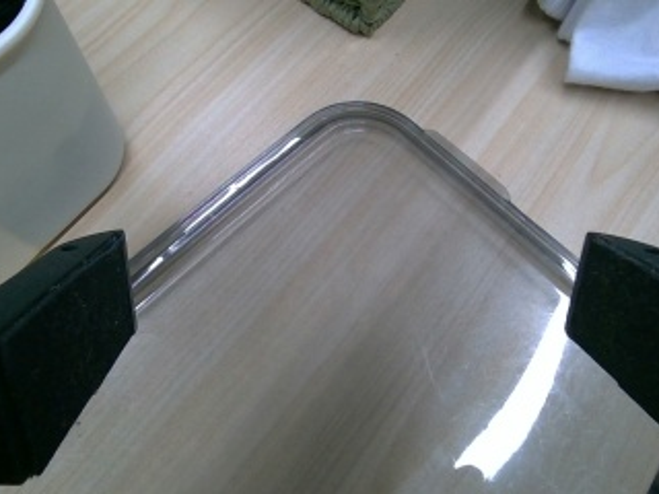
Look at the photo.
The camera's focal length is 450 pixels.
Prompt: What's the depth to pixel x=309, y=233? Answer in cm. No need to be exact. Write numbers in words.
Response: Seventeen centimetres

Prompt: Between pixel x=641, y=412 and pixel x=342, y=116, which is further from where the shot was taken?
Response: Pixel x=342, y=116

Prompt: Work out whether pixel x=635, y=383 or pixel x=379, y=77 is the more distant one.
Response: Pixel x=379, y=77

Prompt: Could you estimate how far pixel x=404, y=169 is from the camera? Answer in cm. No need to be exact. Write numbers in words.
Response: Eighteen centimetres

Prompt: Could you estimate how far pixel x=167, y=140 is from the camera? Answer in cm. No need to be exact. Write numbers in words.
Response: Eighteen centimetres

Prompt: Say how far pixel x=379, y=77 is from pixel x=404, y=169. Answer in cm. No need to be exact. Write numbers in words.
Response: Five centimetres

